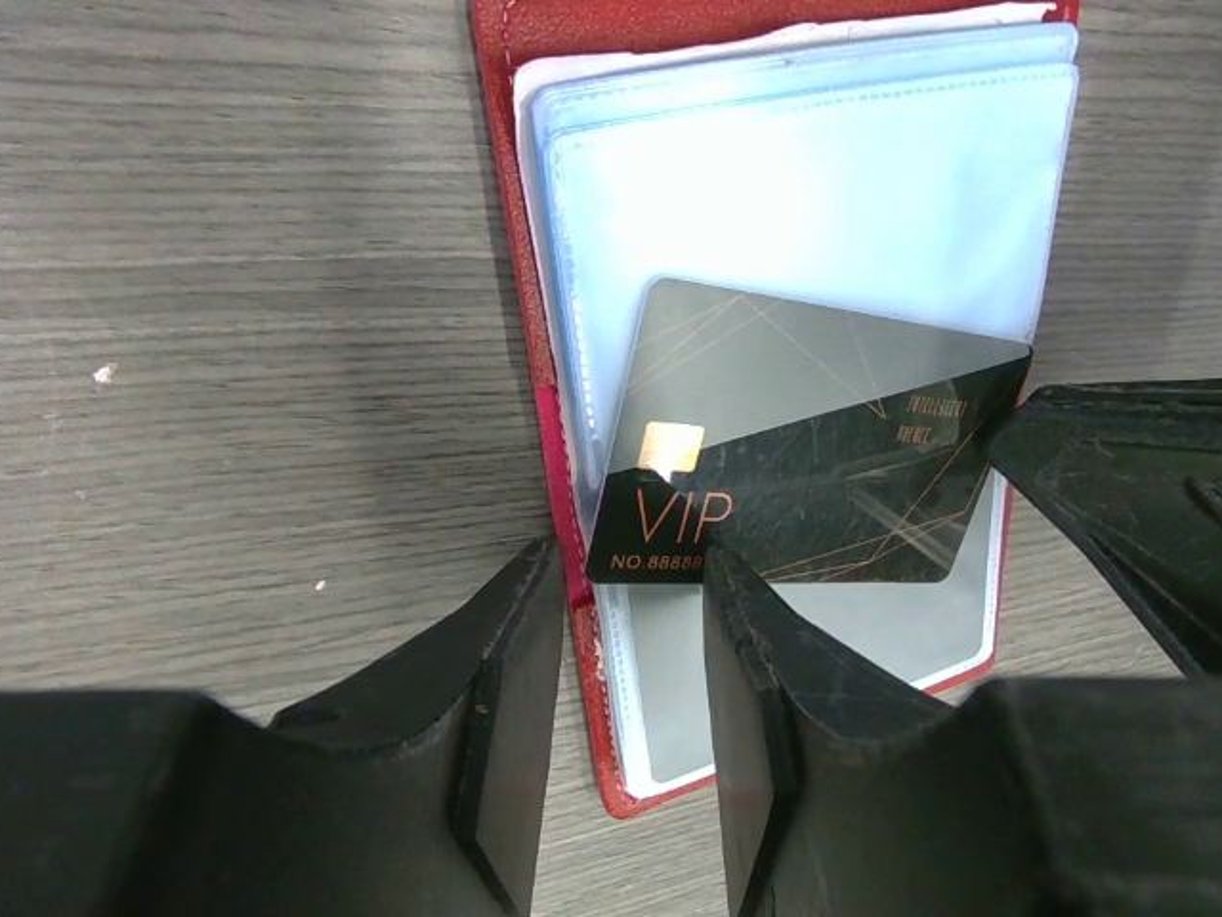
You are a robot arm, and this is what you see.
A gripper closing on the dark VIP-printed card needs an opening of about 5.3 cm.
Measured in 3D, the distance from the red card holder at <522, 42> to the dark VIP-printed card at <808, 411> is 7.5 cm.
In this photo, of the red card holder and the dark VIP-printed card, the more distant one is the dark VIP-printed card.
